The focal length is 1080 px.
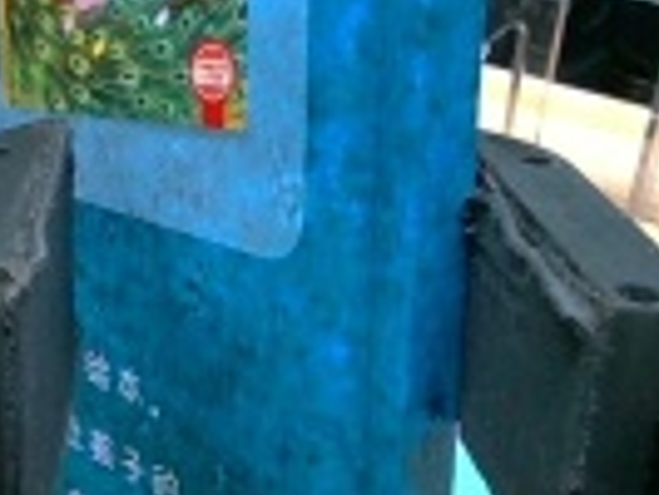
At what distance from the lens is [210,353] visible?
0.12 meters

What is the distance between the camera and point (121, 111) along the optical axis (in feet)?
0.39

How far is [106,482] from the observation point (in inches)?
5.25

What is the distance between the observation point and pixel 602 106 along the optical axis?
582 millimetres

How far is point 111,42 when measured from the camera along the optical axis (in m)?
0.12

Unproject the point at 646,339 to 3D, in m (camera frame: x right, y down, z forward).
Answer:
(0.020, 0.006, 0.075)

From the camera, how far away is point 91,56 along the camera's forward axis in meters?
0.12

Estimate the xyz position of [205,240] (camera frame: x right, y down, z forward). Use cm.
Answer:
(-1.4, -0.1, 11.4)

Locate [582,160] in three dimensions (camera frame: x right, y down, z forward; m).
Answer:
(0.115, -0.041, 0.523)

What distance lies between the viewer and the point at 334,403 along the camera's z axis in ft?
0.34

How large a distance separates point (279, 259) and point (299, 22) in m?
0.02

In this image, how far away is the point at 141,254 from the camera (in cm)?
12.2

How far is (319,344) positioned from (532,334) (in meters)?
0.03

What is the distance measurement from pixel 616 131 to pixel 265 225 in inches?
18.63

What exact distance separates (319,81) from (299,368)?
0.03 metres

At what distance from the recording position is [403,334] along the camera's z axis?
0.09 meters

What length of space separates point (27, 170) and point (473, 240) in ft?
0.12
